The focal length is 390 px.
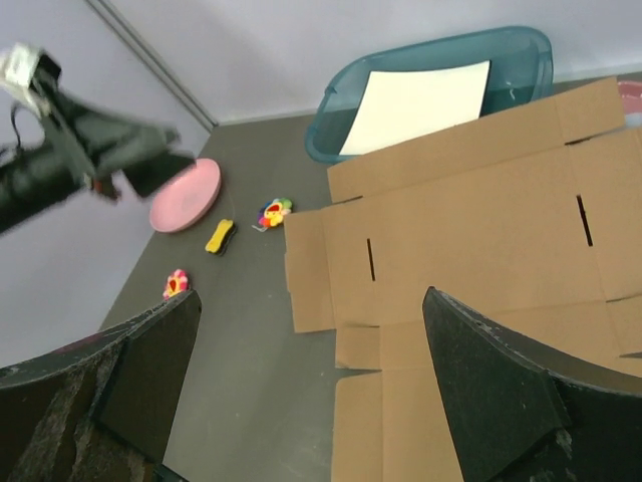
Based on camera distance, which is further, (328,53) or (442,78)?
(328,53)

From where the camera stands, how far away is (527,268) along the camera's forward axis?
1.549 ft

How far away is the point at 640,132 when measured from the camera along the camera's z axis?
42.2cm

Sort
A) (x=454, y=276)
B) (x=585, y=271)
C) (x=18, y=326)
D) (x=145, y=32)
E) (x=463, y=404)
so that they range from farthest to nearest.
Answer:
1. (x=145, y=32)
2. (x=18, y=326)
3. (x=454, y=276)
4. (x=585, y=271)
5. (x=463, y=404)

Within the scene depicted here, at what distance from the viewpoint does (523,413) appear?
7.9cm

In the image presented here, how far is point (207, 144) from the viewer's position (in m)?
1.000

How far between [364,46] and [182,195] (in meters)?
0.516

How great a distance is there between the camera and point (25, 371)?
0.074m

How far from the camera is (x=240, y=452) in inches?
20.80

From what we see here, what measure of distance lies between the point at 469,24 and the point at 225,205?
552 mm

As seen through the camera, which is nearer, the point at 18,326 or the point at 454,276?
the point at 454,276

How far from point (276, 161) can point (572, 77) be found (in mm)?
537

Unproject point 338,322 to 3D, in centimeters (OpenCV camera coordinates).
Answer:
(2.5, 11.1, 55.8)

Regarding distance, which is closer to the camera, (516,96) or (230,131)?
(516,96)

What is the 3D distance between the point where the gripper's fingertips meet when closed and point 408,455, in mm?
368

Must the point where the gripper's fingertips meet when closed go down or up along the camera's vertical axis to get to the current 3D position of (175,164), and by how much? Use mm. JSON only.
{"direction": "up", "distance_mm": 111}

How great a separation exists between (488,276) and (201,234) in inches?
22.22

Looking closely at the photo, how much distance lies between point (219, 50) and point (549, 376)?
913 mm

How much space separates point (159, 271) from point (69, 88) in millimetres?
411

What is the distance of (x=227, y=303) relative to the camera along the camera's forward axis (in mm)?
680

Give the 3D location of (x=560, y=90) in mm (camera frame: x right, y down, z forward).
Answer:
(363, -233, 589)

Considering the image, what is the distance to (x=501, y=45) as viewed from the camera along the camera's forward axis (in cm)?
59.9

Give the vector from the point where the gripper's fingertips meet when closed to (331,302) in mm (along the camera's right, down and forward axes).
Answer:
(19, 65, 427)

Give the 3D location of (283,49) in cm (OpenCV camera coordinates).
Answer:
(-7.5, -38.5, 77.4)

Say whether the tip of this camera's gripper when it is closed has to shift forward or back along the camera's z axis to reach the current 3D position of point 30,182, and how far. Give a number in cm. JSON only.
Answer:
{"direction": "forward", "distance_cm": 21.3}

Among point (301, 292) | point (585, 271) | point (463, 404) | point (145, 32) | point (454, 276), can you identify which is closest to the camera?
point (463, 404)

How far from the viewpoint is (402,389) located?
1.546ft
